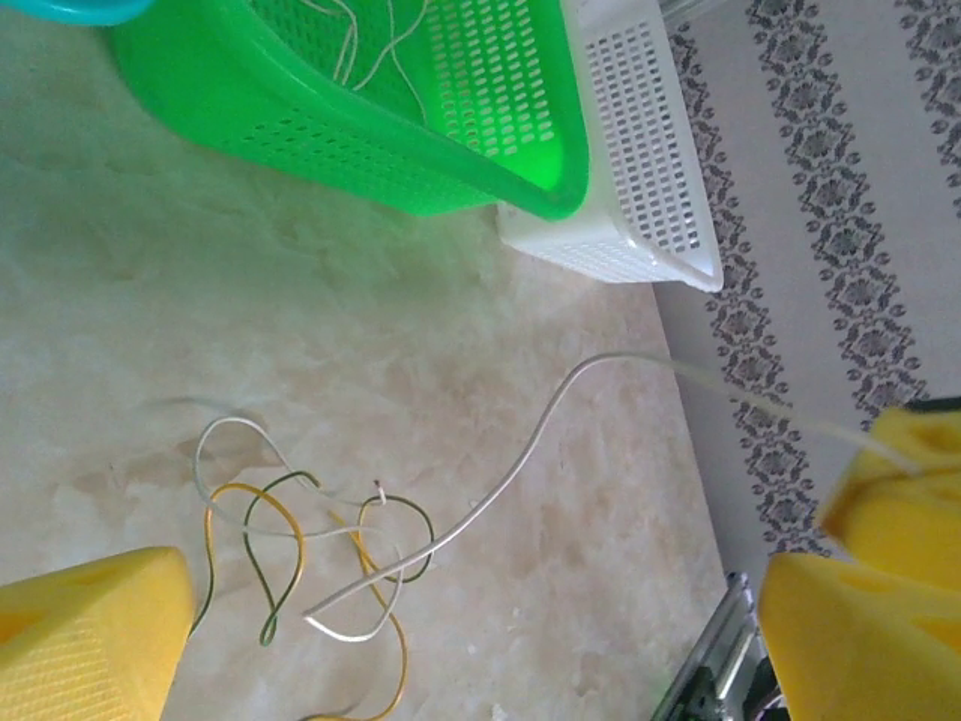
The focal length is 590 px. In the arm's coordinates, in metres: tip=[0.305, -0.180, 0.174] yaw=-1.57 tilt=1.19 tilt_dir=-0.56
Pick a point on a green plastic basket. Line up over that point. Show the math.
Green plastic basket: at (475, 51)
Going straight down, the gripper lands at: (65, 608)
Error right in the picture: about 0.127 m
Error up in the picture: about 0.342 m
Picture right, in the arm's axes = (cos(yaw), sin(yaw)) = (cos(-1.57), sin(-1.57)) = (0.001, -1.000)
Picture up, in the arm's axes = (-sin(yaw), cos(yaw)) = (1.000, 0.001)
Move = error right * picture right + error up * picture up = 0.127 * (0.001, -1.000) + 0.342 * (1.000, 0.001) = (0.342, -0.127) m
New position = tip + move = (0.305, -0.180) + (0.342, -0.127) = (0.647, -0.307) m
Length of the move = sqrt(0.342^2 + (-0.127)^2) = 0.365 m
Lined up already (within 0.02 m)? 0.365 >= 0.02, so no
